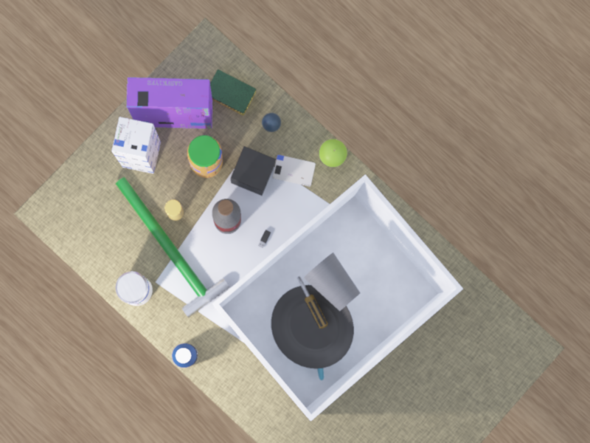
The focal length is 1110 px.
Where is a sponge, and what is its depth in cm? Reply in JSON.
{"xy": [231, 92], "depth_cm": 243.6}
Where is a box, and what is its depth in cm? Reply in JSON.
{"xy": [170, 102], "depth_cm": 224.5}
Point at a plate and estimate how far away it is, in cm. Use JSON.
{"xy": [305, 332], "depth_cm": 231.7}
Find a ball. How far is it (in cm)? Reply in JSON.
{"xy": [271, 122], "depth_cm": 241.7}
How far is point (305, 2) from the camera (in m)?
3.471
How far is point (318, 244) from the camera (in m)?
2.430
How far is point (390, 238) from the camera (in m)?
2.438
